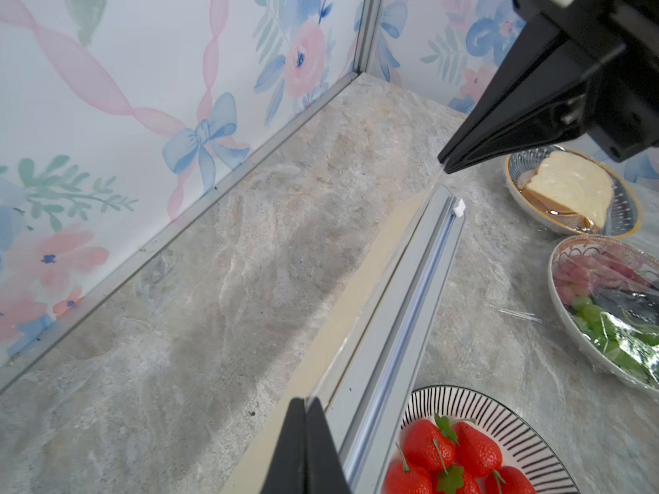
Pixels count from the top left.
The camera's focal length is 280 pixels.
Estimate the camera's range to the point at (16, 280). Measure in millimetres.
Roughly 256 mm from the viewpoint.
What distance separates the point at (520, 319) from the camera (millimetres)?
391 mm.
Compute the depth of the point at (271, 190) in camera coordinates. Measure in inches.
17.6 in from the camera.
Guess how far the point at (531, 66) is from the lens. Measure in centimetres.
16.2 cm from the camera.
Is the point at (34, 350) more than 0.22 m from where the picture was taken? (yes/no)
yes
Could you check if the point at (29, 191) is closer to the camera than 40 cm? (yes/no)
yes
